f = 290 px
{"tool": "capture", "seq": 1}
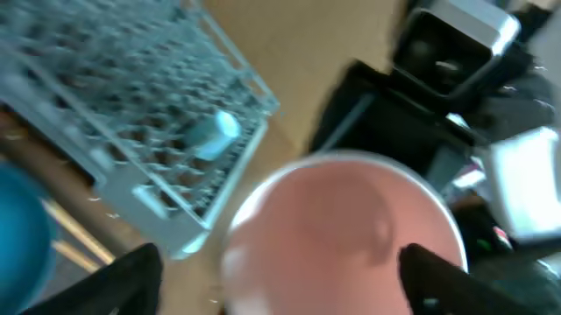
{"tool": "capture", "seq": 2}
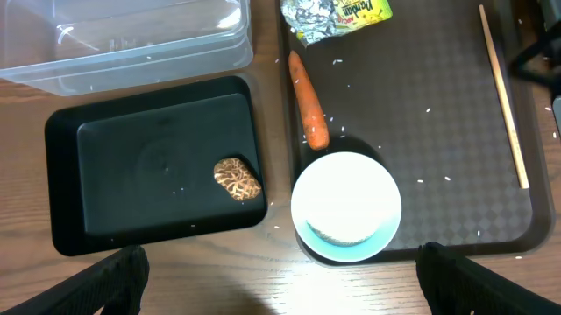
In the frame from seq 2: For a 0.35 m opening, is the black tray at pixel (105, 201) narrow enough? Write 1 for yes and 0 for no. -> 1
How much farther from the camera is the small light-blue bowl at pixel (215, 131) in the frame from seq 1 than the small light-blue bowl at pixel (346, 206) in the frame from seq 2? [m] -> 0.176 m
